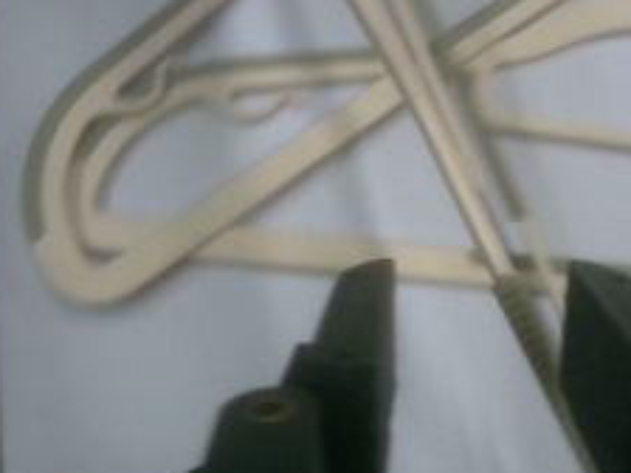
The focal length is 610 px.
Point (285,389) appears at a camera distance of 3 inches.
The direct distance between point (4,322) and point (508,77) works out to 7 inches.
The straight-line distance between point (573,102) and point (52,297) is 7 inches.
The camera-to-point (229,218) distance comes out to 8 inches.
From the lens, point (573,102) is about 8 inches away.
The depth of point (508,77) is 9 inches.
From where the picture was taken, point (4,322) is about 8 inches away.
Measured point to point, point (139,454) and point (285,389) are 5 inches apart.
